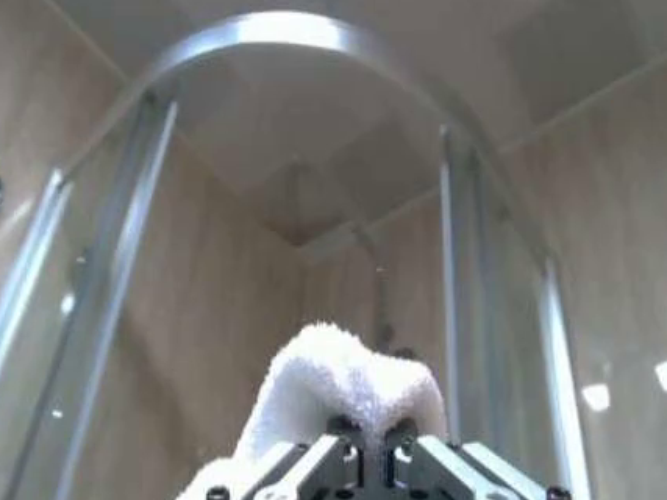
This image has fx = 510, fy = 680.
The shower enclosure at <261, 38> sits 89cm from the camera.
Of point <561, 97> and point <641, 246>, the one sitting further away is point <561, 97>.
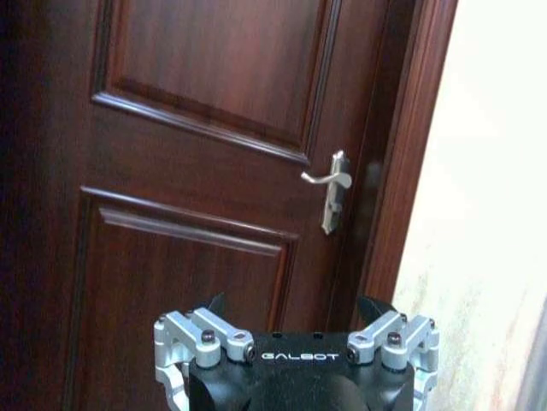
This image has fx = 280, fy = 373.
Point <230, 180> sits 58cm from the camera.
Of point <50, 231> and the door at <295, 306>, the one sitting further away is the door at <295, 306>.
